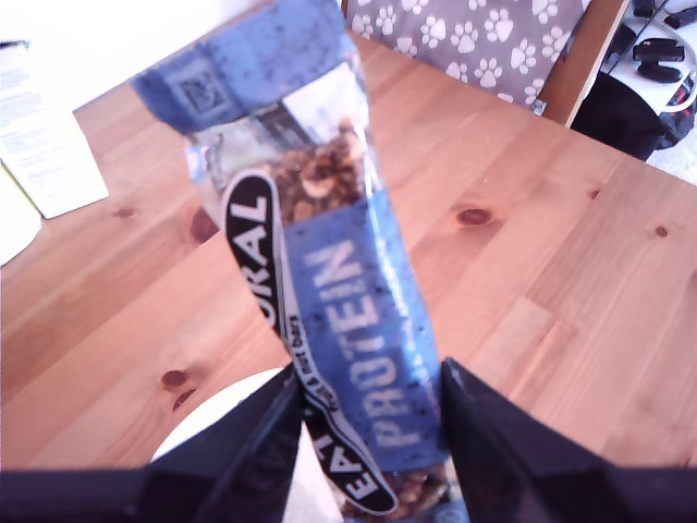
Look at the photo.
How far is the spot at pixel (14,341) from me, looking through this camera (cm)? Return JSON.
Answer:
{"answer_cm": 36.4}
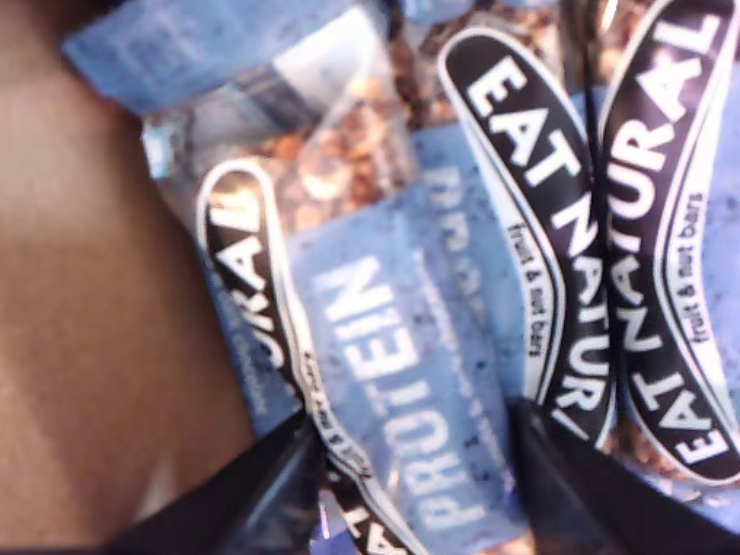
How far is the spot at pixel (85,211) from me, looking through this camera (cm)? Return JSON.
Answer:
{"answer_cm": 10.9}
